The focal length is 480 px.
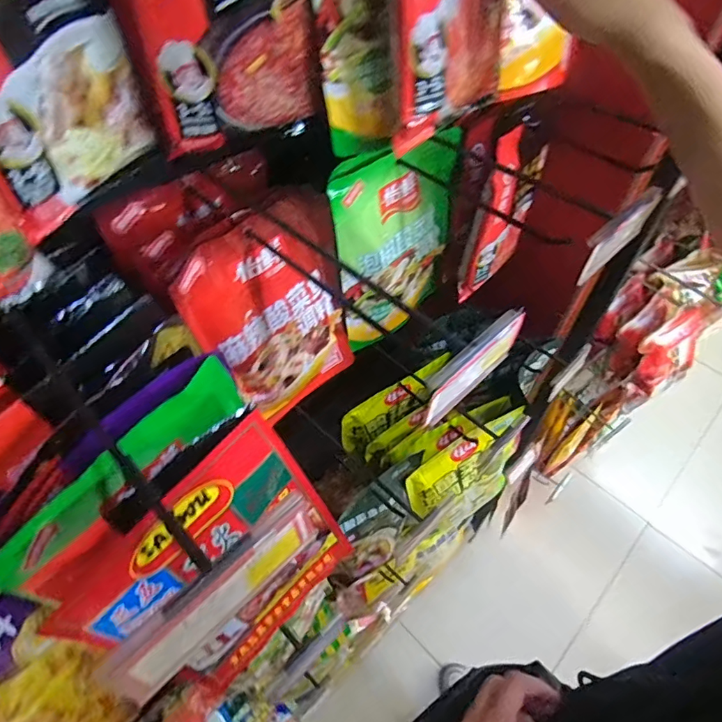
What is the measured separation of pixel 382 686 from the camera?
4.303ft

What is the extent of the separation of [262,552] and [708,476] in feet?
5.451

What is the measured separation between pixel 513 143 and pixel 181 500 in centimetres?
49.5

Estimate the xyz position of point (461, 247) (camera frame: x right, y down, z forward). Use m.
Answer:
(0.136, -0.153, 0.651)

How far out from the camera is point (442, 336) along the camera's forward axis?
84.0 centimetres

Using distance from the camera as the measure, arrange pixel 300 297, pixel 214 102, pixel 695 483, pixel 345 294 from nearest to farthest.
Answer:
pixel 214 102, pixel 300 297, pixel 345 294, pixel 695 483

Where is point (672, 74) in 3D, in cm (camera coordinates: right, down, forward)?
(20.4, -18.7, 31.4)

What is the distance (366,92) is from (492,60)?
114 millimetres

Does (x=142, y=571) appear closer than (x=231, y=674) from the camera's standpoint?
Yes

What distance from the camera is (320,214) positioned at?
48.4 centimetres

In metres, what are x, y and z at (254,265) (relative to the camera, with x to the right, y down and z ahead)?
(-0.100, -0.090, 0.451)

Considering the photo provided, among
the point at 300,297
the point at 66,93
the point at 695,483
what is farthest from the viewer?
the point at 695,483

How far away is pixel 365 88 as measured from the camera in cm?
40.9

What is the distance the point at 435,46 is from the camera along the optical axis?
0.359 metres

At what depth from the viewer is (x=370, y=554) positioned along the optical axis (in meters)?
0.739

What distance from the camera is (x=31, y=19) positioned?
29.0 cm

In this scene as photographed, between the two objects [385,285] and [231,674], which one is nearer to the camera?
[231,674]

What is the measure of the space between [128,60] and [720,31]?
56.4 centimetres

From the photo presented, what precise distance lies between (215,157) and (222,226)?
0.352 ft

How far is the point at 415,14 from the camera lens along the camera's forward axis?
1.119ft

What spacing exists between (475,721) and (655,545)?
139.4 centimetres

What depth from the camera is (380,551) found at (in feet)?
2.462

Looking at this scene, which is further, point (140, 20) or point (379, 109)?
point (379, 109)
